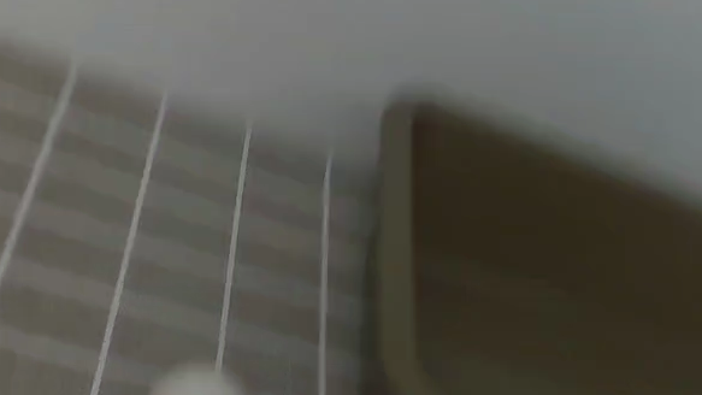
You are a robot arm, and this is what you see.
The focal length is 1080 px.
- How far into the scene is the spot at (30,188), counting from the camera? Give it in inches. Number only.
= 19.0
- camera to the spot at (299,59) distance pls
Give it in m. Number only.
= 0.570
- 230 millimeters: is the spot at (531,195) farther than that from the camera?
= yes
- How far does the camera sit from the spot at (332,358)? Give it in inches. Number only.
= 18.9
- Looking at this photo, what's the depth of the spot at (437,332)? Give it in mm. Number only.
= 523
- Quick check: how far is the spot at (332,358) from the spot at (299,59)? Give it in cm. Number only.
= 16.9
